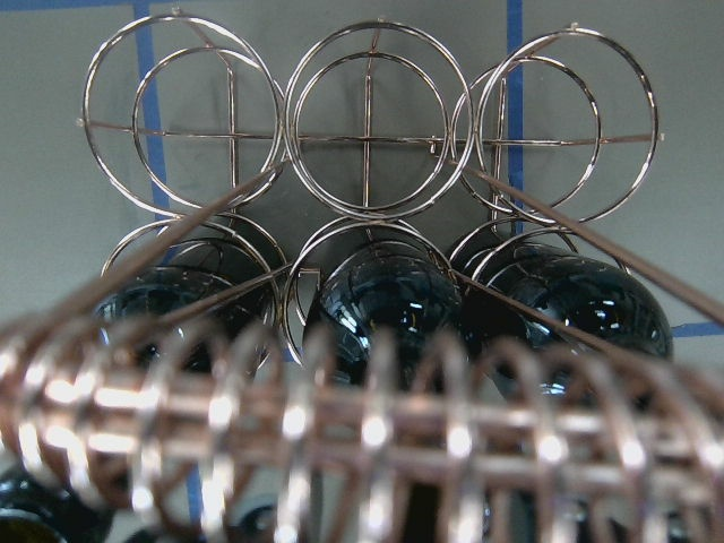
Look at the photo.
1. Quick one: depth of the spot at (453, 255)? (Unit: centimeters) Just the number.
35.2
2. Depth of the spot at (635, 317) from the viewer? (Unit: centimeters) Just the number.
19.6
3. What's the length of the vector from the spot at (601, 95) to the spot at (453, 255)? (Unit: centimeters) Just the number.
14.3
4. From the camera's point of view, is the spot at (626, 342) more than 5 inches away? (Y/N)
Y
